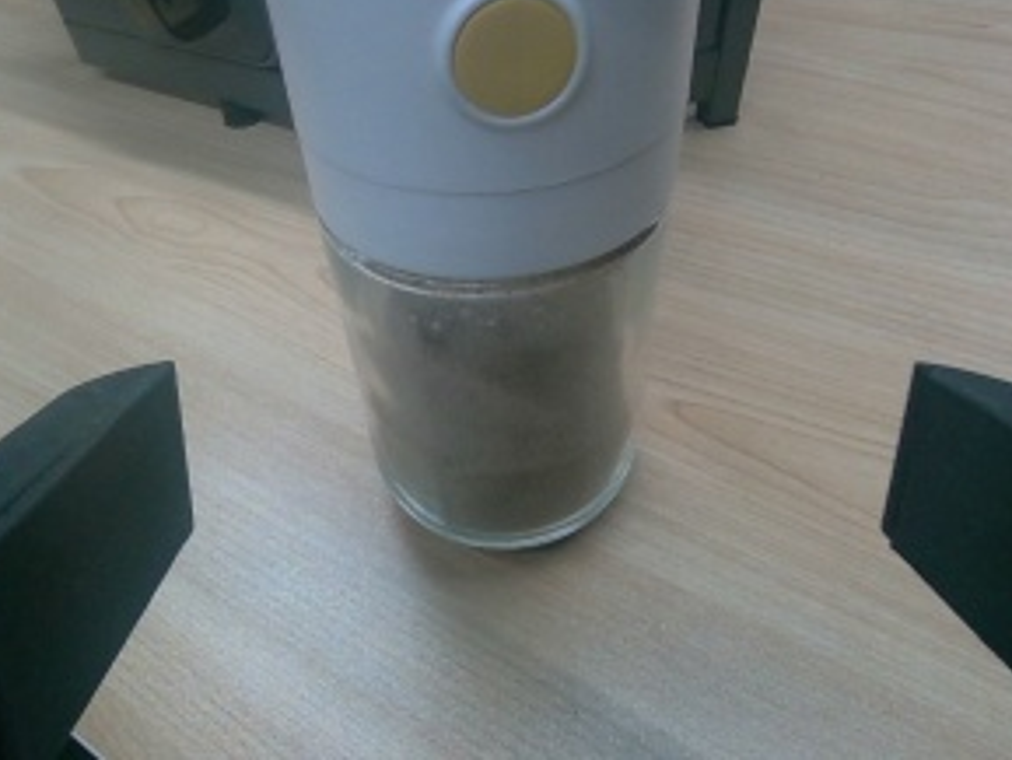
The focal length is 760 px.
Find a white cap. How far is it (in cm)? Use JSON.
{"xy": [488, 36], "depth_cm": 8.1}
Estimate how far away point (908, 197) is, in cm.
25.0
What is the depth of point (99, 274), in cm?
25.1
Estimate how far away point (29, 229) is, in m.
0.27
